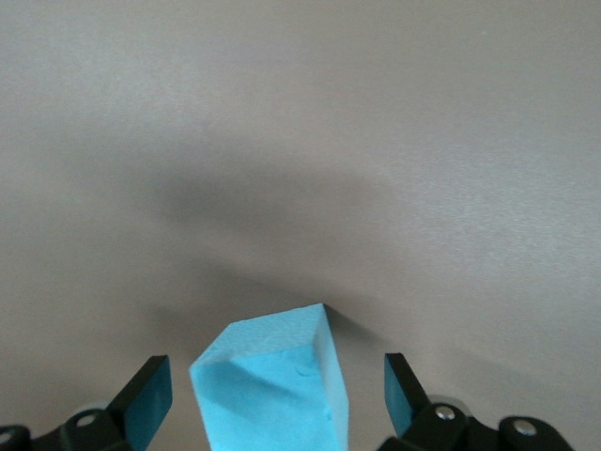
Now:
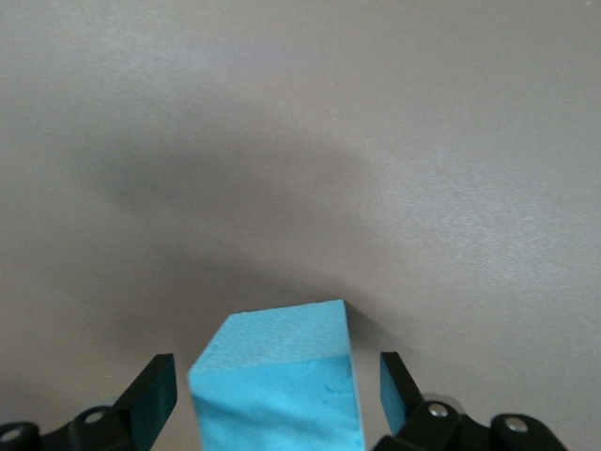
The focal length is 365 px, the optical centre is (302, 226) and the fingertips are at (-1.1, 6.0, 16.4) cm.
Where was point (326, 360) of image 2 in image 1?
[294, 349]
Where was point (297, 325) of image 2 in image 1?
[280, 326]
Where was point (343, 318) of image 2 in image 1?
[318, 318]
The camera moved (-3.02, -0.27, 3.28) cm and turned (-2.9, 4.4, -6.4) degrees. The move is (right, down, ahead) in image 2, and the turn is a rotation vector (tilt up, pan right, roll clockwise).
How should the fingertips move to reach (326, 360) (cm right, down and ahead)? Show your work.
Same point in image 1: (294, 349)
Lens distortion: small
Without the rotation = (294, 349) rotated by (2.9, -4.4, 6.4) degrees = (254, 326)
Disparity in x = 254 - 326 = -72 px
Pixels from centre = 254 - 302 = -48 px
Depth = (focal length × move right - pixels from centre × move ahead) / disparity = (365 × (-3.02) - (-48) × 3.28) / (-72) = (-1102.3 - (-157.44)) / (-72) = -944.86 / (-72) = 13.1 cm
Right of the camera = (x - centre x) × depth / focal length = (326 - 302) × 13.1 / 365 = 0.9 cm
Down from the camera = (y - centre y) × depth / focal length = (360 - 226) × 13.1 / 365 = 4.8 cm
Offset = (right, down, depth) - fingertips = (0.9, 4.8, 13.1) - (-1.1, 6.0, 16.4) = (2.0, -1.2, -3.3) cm
Between the fingers? maybe
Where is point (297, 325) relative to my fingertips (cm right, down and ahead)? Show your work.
Same point in image 1: (280, 326)
Lens distortion: small
Without the rotation = (280, 326) rotated by (2.9, -4.4, 6.4) degrees = (242, 303)
Disparity in x = 242 - 297 = -55 px
Pixels from centre = 242 - 302 = -60 px
Depth = (focal length × move right - pixels from centre × move ahead) / disparity = (365 × (-3.02) - (-60) × 3.28) / (-55) = (-1102.3 - (-196.8)) / (-55) = -905.5 / (-55) = 16.5 cm
Right of the camera = (x - centre x) × depth / focal length = (297 - 302) × 16.5 / 365 = -0.2 cm
Down from the camera = (y - centre y) × depth / focal length = (325 - 226) × 16.5 / 365 = 4.5 cm
Offset = (right, down, depth) - fingertips = (-0.2, 4.5, 16.5) - (-1.1, 6.0, 16.4) = (0.9, -1.5, 0.1) cm
Between the fingers? maybe
